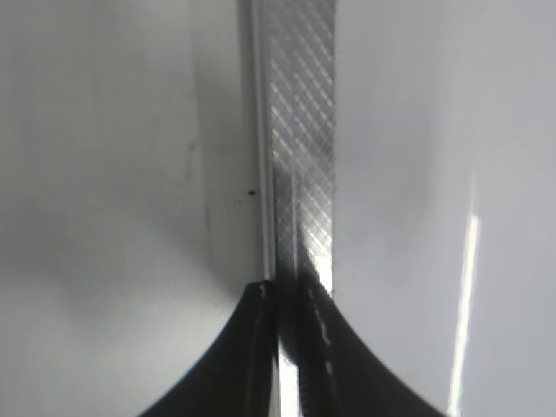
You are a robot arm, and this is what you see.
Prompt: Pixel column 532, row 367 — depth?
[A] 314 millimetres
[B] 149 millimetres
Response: [B]

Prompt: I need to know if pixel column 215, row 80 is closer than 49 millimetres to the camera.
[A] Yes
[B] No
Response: [B]

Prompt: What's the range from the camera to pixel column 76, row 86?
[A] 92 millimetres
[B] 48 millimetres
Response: [A]

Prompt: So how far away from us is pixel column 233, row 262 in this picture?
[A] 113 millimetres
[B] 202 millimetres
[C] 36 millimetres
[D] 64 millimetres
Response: [A]

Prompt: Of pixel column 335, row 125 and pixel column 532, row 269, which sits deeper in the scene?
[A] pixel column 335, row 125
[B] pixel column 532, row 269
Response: [B]

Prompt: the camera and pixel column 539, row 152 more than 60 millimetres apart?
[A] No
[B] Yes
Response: [B]

